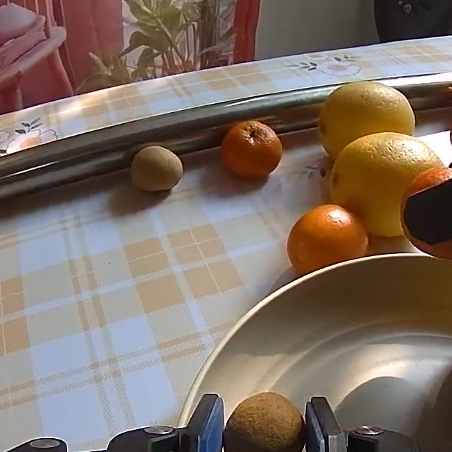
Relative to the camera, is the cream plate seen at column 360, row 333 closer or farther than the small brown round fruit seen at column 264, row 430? Farther.
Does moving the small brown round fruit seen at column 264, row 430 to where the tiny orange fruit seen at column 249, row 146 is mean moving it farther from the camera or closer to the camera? Farther.
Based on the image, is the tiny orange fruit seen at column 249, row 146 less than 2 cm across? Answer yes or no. No.
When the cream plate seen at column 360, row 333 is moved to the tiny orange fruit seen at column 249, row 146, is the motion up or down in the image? Up.
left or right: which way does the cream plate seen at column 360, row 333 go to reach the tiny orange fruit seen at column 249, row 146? Left.
